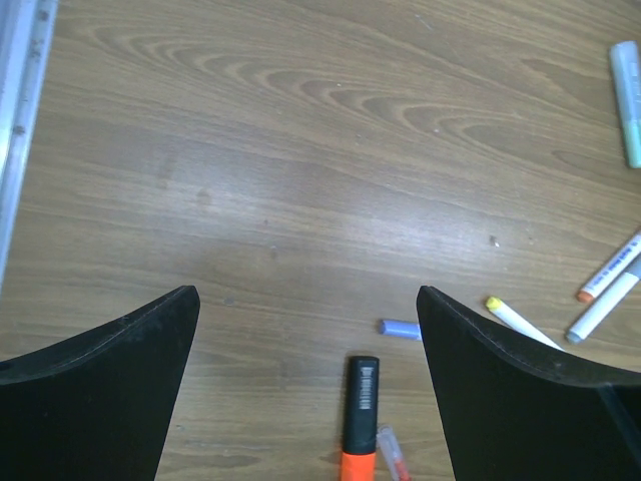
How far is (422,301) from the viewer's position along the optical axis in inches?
5.82

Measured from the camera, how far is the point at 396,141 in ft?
1.052

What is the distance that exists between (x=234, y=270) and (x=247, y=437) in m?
0.128

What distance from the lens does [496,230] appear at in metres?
0.347

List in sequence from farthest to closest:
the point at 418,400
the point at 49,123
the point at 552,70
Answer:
1. the point at 552,70
2. the point at 418,400
3. the point at 49,123

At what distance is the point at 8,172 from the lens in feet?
0.852

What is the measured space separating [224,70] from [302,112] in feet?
0.210

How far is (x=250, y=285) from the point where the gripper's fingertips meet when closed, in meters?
0.154

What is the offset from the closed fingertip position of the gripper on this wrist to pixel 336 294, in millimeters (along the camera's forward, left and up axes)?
(162, -17, -20)

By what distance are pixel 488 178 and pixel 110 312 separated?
320 millimetres

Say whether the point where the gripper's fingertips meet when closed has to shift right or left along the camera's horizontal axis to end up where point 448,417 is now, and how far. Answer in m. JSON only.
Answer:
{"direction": "right", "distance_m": 0.044}

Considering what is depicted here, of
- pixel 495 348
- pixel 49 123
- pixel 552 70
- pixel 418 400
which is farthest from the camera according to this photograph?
pixel 552 70

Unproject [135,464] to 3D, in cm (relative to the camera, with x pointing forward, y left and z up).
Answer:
(10.1, 4.9, -5.7)

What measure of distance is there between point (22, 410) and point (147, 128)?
0.814 ft

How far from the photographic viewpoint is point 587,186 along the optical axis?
37.1 centimetres

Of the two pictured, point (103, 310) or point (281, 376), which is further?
point (281, 376)

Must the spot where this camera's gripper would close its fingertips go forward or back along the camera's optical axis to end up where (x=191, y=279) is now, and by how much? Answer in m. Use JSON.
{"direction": "forward", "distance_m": 0.135}

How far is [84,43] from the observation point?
0.862 ft

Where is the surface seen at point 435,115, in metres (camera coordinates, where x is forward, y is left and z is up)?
(0.329, -0.094, 0.109)

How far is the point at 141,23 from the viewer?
0.890 ft

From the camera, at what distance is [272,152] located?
0.296 metres

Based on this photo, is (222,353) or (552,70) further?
(552,70)

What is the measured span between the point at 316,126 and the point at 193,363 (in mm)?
200

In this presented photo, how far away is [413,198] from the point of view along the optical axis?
12.83 inches

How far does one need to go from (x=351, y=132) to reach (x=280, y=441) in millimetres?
248

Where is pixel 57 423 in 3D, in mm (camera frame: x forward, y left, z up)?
(72, 49, -33)

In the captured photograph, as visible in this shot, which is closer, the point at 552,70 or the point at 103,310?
the point at 103,310
